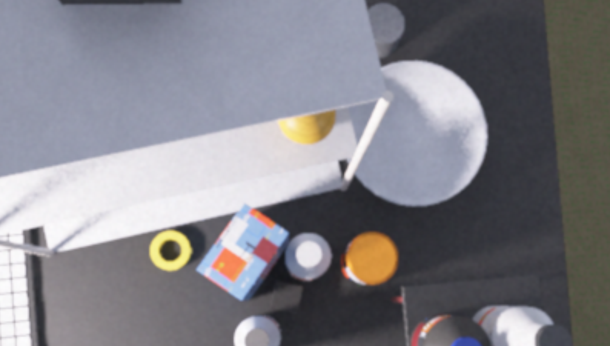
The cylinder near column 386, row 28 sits 47.1 inches from the camera.
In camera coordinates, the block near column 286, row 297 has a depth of 46.4 inches.
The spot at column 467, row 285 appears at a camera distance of 39.0 inches.
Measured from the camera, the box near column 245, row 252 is 41.3 inches away.
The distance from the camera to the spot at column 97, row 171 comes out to 37.4 inches.
